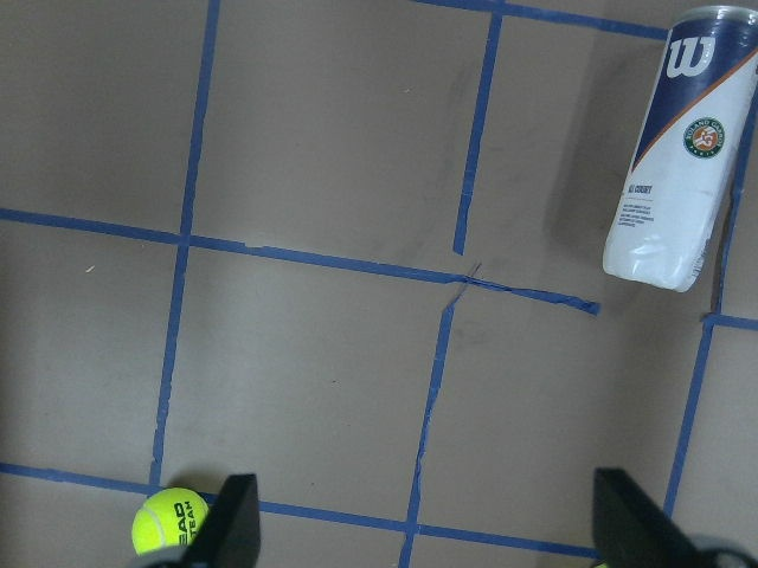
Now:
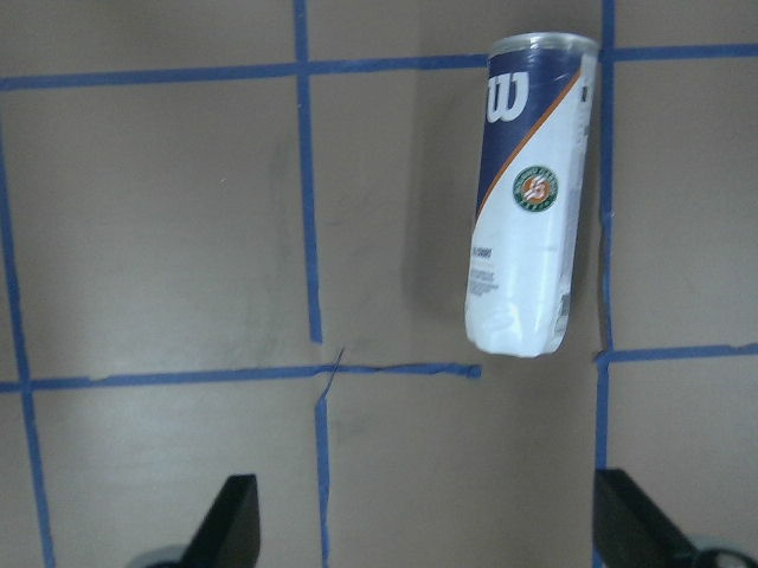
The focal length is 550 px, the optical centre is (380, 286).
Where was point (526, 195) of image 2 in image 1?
[696, 142]
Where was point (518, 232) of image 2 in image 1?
[681, 173]
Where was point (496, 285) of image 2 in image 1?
[651, 218]
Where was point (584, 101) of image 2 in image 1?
[755, 73]
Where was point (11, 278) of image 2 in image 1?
[198, 139]
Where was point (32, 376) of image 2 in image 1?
[193, 232]
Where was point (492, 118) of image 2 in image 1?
[672, 74]
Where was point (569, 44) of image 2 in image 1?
[753, 19]
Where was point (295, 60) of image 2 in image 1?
[493, 0]
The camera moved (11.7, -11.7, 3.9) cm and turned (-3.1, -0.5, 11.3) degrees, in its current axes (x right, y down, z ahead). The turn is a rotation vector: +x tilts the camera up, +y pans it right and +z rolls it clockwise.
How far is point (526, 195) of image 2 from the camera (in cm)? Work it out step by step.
Match in image 1: (696, 142)
Lens distortion: small
Without the rotation = (696, 142) rotated by (3.1, 0.5, -11.3) degrees = (670, 48)
Disparity in y = 48 - 195 = -147 px
Pixels from centre = 48 - 286 = -238 px
Depth = (focal length * move down - pixels from centre * move ahead) / disparity = (550 * (-11.7) - (-238) * 3.9) / (-147) = (-6435 - (-928.2)) / (-147) = -5506.8 / (-147) = 37.5 cm
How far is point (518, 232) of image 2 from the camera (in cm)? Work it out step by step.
Match in image 1: (681, 173)
Lens distortion: small
Without the rotation = (681, 173) rotated by (3.1, 0.5, -11.3) degrees = (660, 82)
Disparity in y = 82 - 232 = -150 px
Pixels from centre = 82 - 286 = -204 px
Depth = (focal length * move down - pixels from centre * move ahead) / disparity = (550 * (-11.7) - (-204) * 3.9) / (-150) = (-6435 - (-795.6)) / (-150) = -5639.4 / (-150) = 37.6 cm
